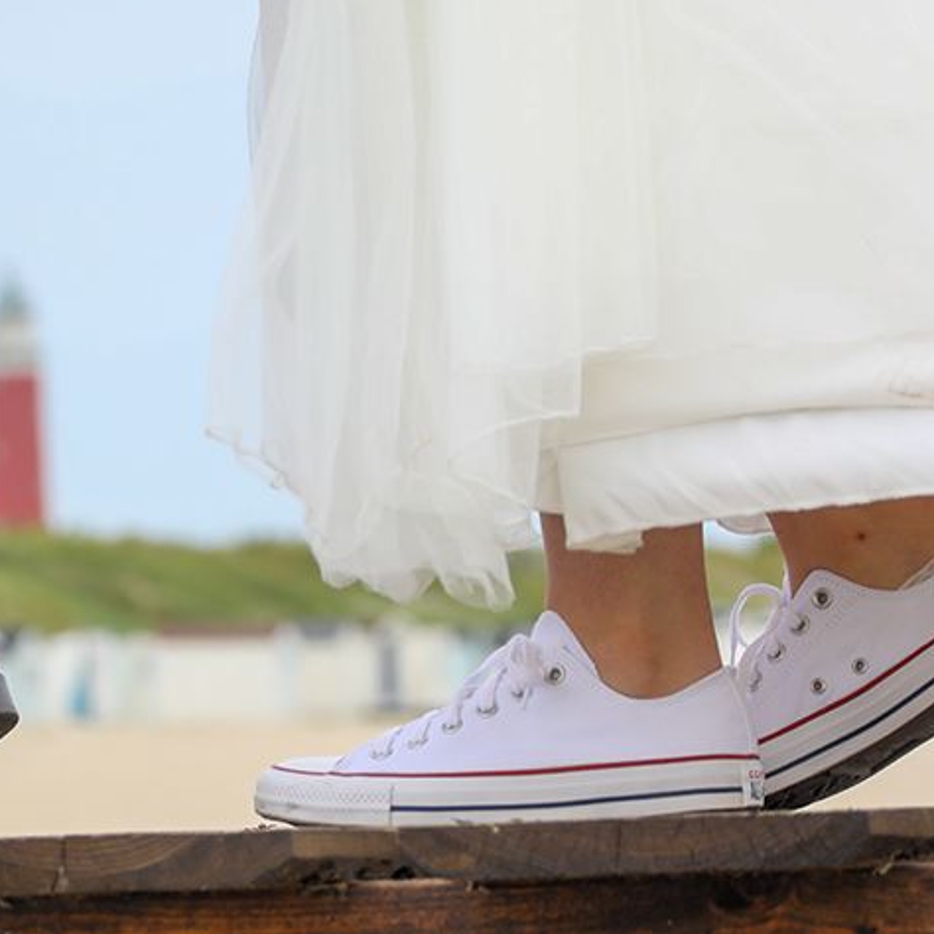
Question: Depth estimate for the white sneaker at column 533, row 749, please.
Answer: 2.07 m.

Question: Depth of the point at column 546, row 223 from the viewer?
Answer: 2.00 m.

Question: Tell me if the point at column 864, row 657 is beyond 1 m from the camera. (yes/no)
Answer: Yes.

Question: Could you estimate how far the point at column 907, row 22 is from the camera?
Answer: 2.01 m.

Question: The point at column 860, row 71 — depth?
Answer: 2.01 m.

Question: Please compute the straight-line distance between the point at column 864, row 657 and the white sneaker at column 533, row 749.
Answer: 0.21 m.

